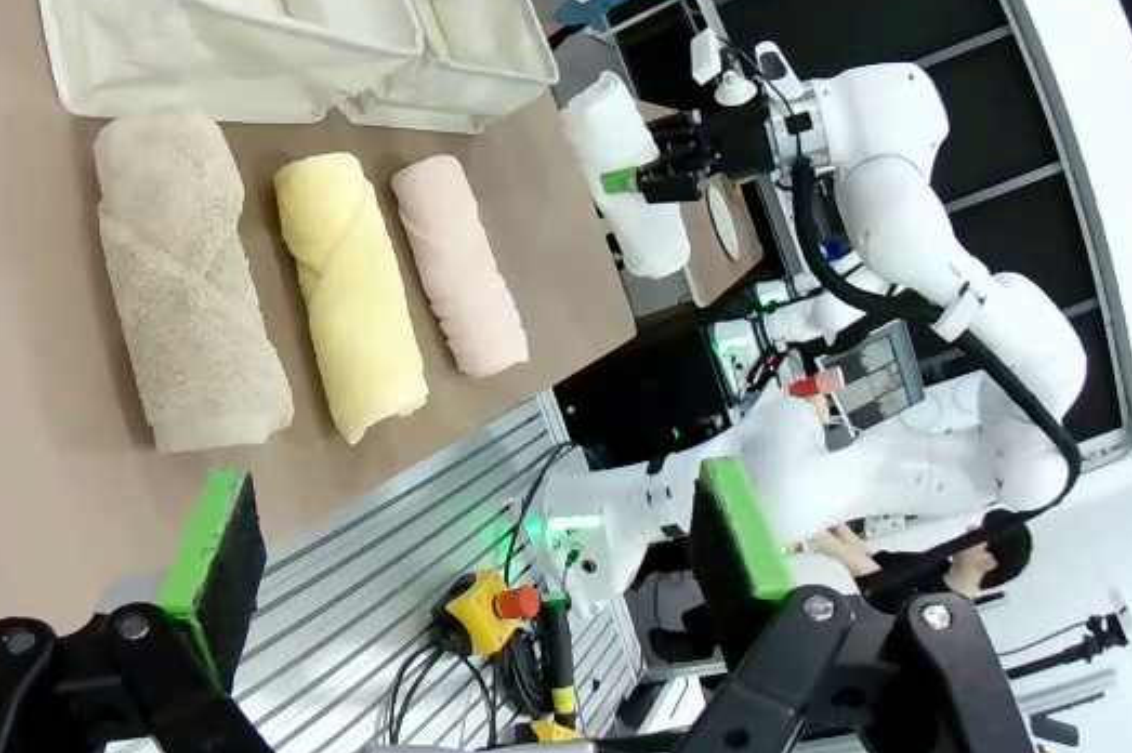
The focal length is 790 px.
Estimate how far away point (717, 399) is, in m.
1.897
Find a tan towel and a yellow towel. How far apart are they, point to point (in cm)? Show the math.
Tan towel: at (211, 377), depth ~ 42.1 cm
Yellow towel: at (330, 215), depth ~ 58.5 cm
Offset in the image plane ~ 10.8 cm
Depth offset = 58.5 - 42.1 = 16.4 cm
Distance = sqrt(offset in the image plane**2 + depth offset**2) = sqrt(10.8**2 + 16.4**2) = 19.6 cm
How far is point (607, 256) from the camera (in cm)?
120.4
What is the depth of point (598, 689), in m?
1.038
